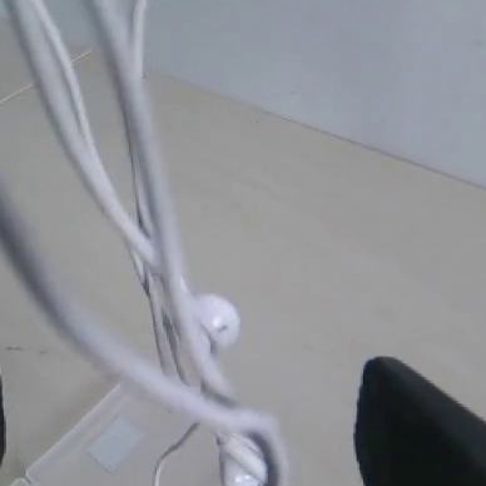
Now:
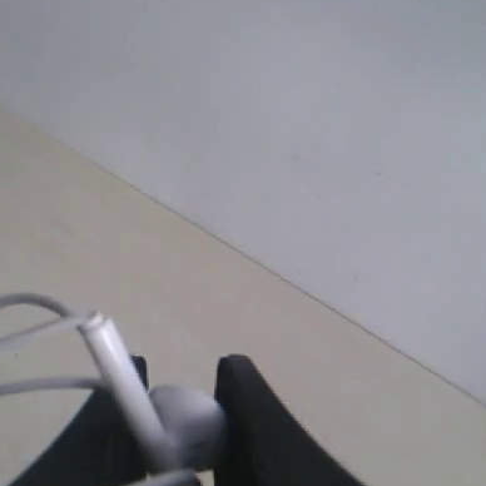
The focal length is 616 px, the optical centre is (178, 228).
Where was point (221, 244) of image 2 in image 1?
[401, 165]
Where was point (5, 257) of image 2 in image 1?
[178, 211]
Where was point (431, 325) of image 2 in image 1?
out of view
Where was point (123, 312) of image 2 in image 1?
[305, 248]
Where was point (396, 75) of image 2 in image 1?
out of view
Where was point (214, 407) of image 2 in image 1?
on the gripper
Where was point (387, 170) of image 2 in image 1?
out of view
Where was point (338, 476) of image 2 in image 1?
on the gripper
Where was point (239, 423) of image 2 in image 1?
on the gripper
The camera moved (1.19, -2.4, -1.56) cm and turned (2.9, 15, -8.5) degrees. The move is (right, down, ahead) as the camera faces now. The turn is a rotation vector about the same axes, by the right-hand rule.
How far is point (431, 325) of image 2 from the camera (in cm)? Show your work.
Match in image 1: out of view, so can't triangulate
Estimated depth ≈ 48.6 cm
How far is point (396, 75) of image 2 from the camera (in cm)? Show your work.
Match in image 1: out of view, so can't triangulate
Estimated depth ≈ 41.1 cm
